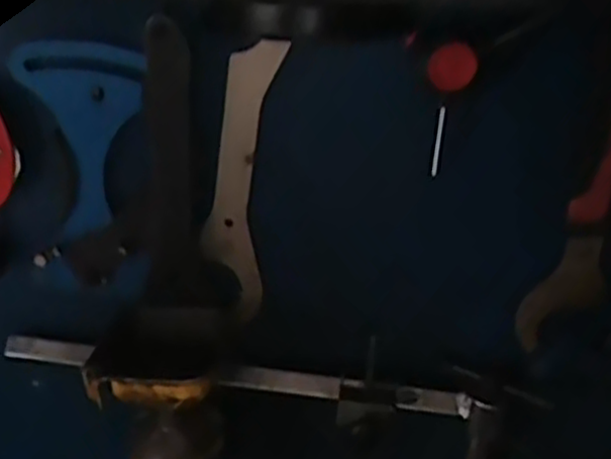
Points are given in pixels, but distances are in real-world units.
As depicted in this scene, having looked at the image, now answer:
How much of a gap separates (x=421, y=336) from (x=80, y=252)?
0.266m

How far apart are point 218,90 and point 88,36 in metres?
0.094

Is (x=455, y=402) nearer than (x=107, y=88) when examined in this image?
No

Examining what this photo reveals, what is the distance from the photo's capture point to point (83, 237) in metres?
0.581

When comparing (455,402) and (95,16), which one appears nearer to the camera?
(95,16)

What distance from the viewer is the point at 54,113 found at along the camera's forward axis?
55.4cm

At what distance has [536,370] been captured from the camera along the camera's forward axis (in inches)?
23.23

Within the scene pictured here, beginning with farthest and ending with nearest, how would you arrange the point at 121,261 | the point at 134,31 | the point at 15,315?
the point at 15,315
the point at 121,261
the point at 134,31

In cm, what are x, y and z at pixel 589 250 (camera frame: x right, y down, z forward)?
(20.3, 1.5, 55.7)

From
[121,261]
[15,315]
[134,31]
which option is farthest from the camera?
[15,315]

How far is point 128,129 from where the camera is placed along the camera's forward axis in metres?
0.546

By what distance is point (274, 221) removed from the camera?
57.5 cm

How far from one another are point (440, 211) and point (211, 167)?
0.167 meters

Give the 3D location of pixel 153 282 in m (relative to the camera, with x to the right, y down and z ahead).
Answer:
(-0.115, 0.040, 0.584)

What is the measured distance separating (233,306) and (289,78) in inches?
7.24

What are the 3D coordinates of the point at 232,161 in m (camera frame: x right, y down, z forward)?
(-0.053, -0.049, 0.563)

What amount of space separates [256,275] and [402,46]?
0.206m

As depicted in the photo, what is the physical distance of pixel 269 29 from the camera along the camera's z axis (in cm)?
30.3

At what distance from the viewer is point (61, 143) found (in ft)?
1.843

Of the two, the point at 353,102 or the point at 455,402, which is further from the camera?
the point at 455,402

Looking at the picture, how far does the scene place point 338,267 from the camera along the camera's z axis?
22.69 inches

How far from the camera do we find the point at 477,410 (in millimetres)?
587

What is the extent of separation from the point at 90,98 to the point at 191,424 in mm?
248
